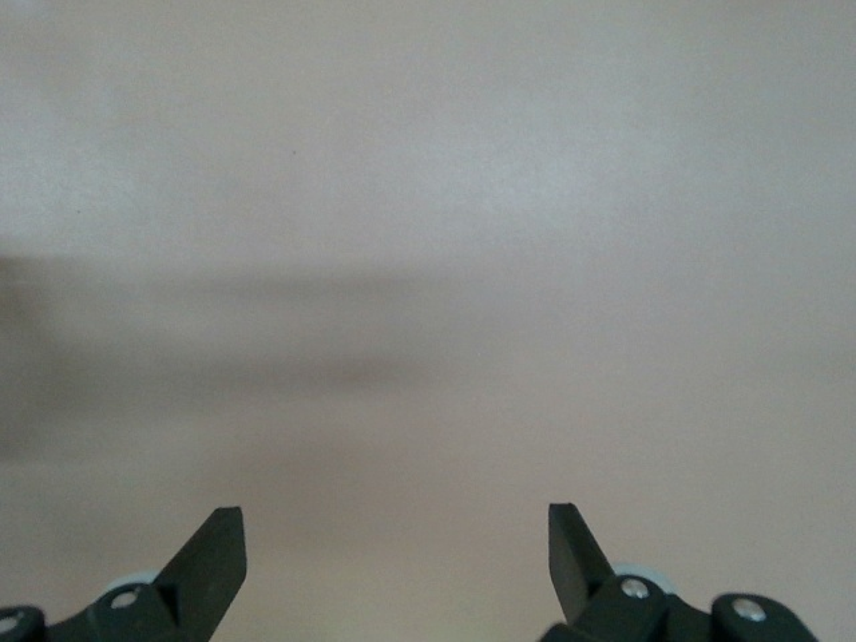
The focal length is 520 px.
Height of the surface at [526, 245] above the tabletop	0.0 in
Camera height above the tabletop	22.5 in
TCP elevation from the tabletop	16.7 in
